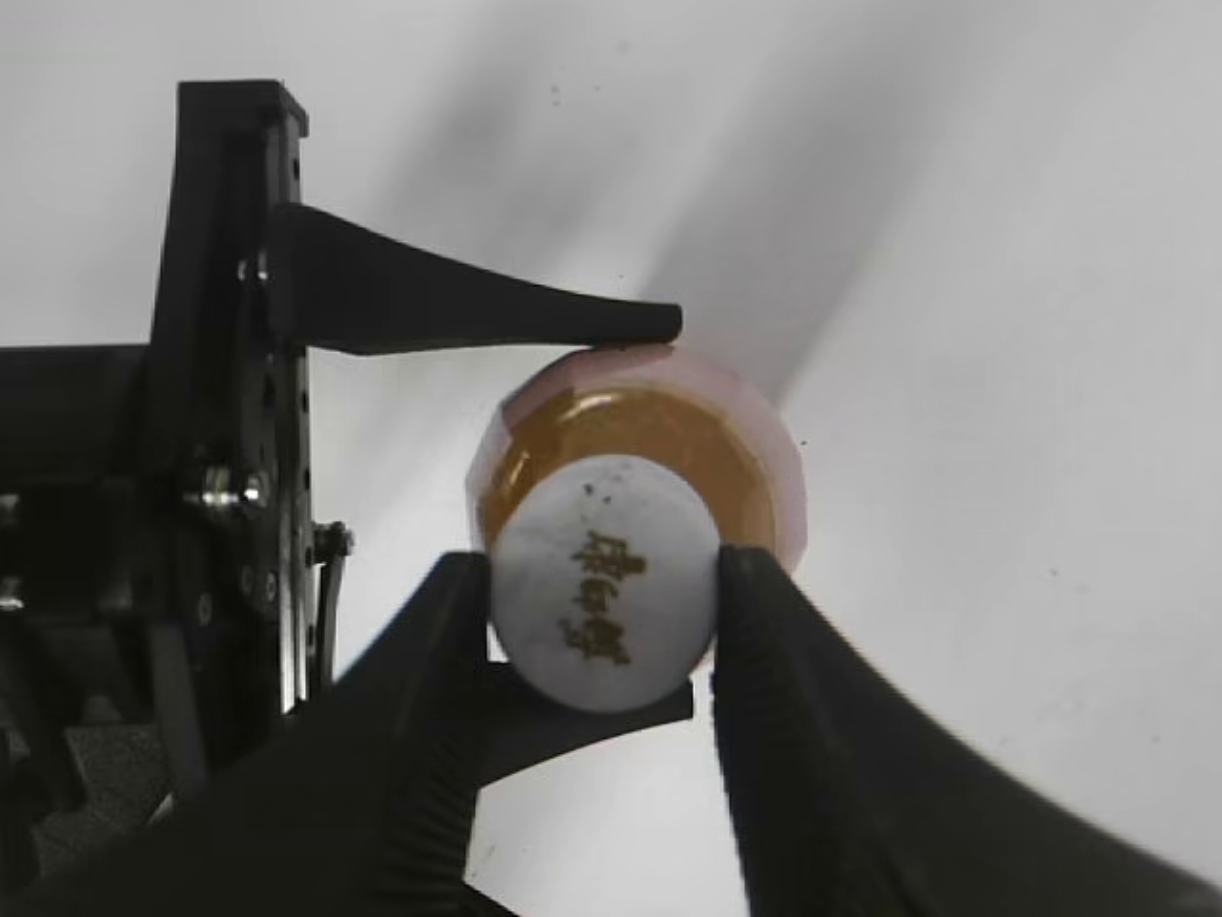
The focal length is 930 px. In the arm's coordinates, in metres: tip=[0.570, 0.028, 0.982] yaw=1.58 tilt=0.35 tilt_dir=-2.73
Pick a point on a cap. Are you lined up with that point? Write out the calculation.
Cap: at (606, 583)
Spot straight below the gripper: (607, 619)
Error right in the image ≈ 0.001 m
Error up in the image ≈ 0.007 m
Image right, in the arm's axes = (cos(yaw), sin(yaw)) = (cos(1.58), sin(1.58)) = (-0.009, 1.000)
Image up, in the arm's axes = (-sin(yaw), cos(yaw)) = (-1.000, -0.009)
Move = error right × image right + error up × image up = 0.001 × (-0.009, 1.000) + 0.007 × (-1.000, -0.009) = (-0.007, 0.001) m
Target = tip + move = (0.570, 0.028) + (-0.007, 0.001) = (0.563, 0.029) m
Distance to move = √((-0.007)² + 0.001²) = 0.007 m
Lined up (within 0.02 m)? 0.007 < 0.02, so yes
